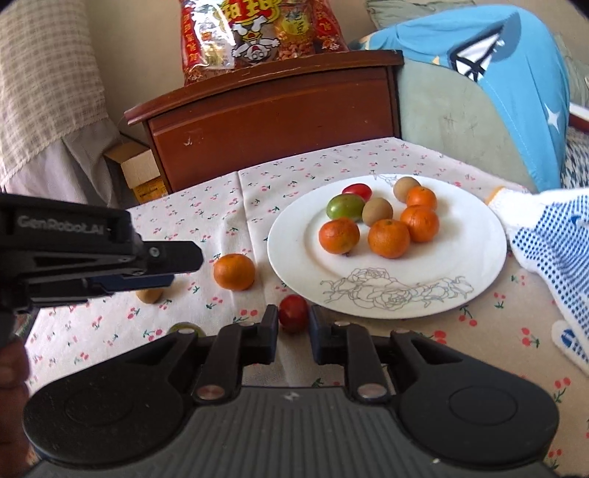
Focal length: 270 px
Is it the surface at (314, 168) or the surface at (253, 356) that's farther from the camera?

The surface at (314, 168).

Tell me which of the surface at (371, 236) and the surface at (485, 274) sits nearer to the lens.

The surface at (485, 274).

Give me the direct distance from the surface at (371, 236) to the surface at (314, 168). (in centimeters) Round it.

About 21 cm.

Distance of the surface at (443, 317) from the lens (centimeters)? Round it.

About 14 cm.

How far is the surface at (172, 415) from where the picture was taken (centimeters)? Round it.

About 5 cm.

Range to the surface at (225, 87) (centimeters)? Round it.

About 37 cm.

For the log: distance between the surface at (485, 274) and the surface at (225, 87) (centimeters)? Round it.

About 41 cm.

